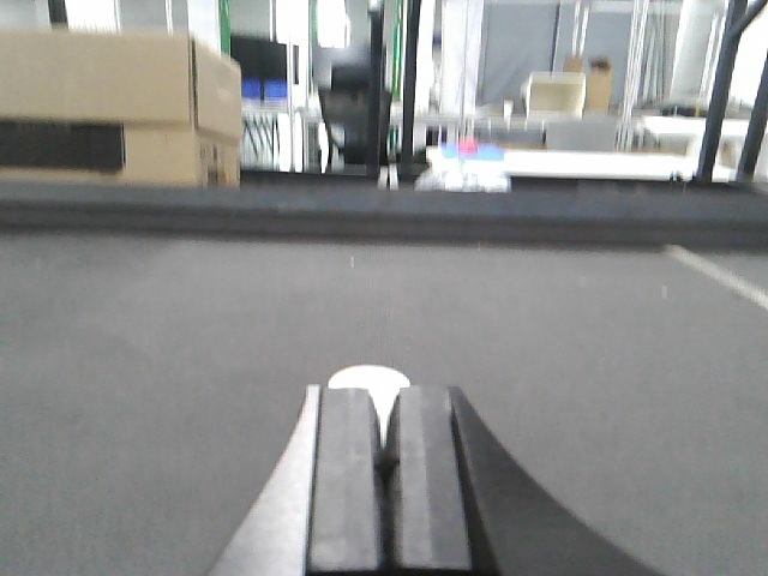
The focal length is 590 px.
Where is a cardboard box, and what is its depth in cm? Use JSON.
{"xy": [126, 108], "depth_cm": 91.1}
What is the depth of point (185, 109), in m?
0.912
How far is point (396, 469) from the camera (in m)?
0.094
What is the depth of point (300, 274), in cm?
76.7
